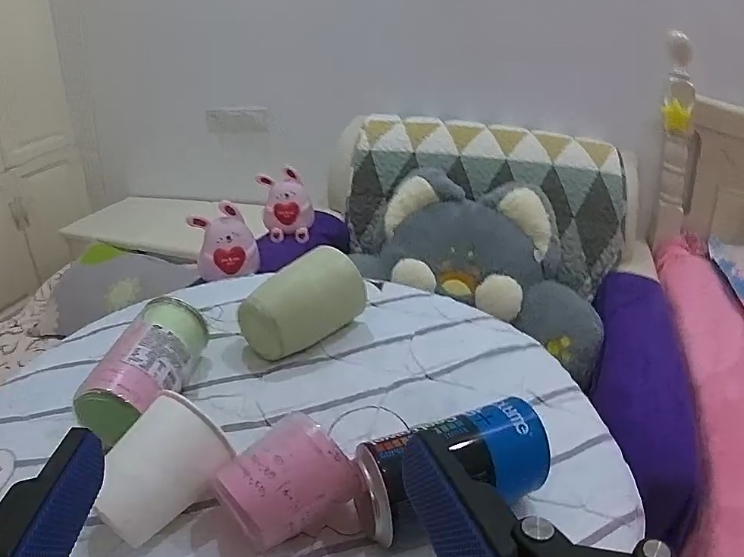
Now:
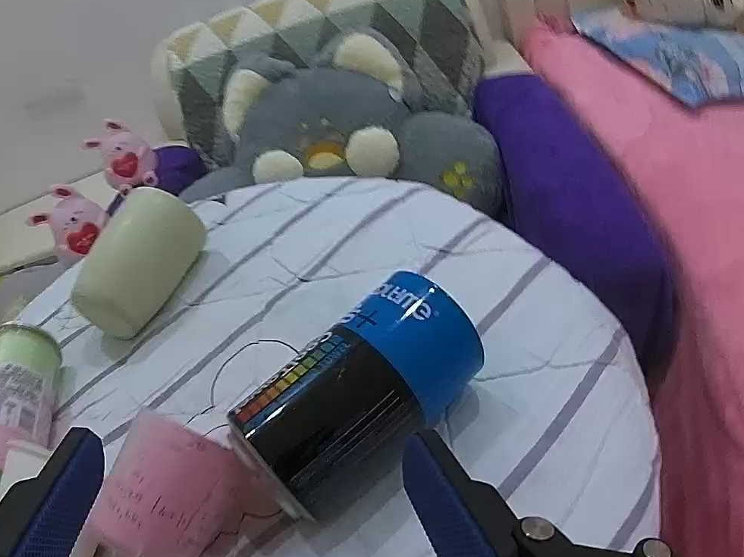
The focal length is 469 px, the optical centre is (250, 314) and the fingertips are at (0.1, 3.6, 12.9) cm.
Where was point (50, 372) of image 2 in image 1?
[196, 355]
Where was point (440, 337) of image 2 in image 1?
[526, 451]
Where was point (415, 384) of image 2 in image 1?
[498, 475]
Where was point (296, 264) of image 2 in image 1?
[427, 363]
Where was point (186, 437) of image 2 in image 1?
[328, 446]
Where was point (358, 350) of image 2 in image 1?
[472, 435]
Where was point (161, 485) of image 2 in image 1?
[295, 472]
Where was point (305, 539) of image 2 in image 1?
out of view
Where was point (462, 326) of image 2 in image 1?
[543, 451]
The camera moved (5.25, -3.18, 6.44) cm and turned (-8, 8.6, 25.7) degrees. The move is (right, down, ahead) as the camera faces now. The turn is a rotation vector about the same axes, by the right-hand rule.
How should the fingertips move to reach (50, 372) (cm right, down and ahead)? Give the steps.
Same point in image 1: (196, 355)
Lens distortion: too large to triangulate
Depth by eye ≈ 32.6 cm
Right of the camera ≈ -15.0 cm
Down from the camera ≈ 4.3 cm
Offset = (right, down, depth) - fingertips = (-15.0, 4.3, 32.6) - (0.1, 3.6, 12.9) = (-15.1, 0.7, 19.7) cm
Between the fingers? no
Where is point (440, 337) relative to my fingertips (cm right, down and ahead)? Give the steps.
Same point in image 1: (526, 451)
Lens distortion: large, but it has little effect on this depth
Corrected for the turn = (526, 451) rotated by (8, -8.6, -25.7) degrees = (452, 271)
Disparity in y = 271 - 337 = -66 px
Pixels from centre = 271 - 314 = -43 px
Depth = (focal length · move down - pixels from centre · move ahead) / disparity = (469 · (-3.18) - (-43) · 6.44) / (-66) = (-1491.42 - (-276.92)) / (-66) = -1214.5 / (-66) = 18.4 cm
Right of the camera ≈ 7.9 cm
Down from the camera ≈ 1.0 cm
Offset = (right, down, depth) - fingertips = (7.9, 1.0, 18.4) - (0.1, 3.6, 12.9) = (7.8, -2.6, 5.5) cm
Between the fingers? no
